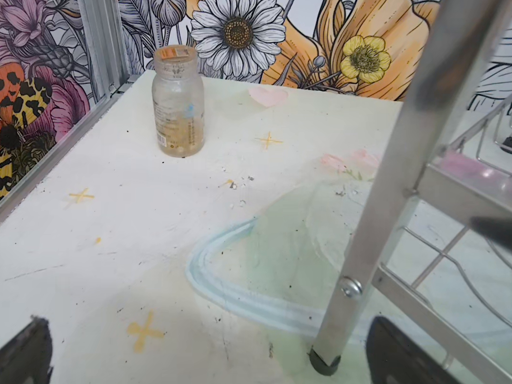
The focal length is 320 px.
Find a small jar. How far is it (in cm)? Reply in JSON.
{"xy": [176, 84], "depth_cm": 26.5}
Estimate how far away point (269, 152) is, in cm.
32.4
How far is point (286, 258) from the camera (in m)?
0.233
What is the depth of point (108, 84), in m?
0.441
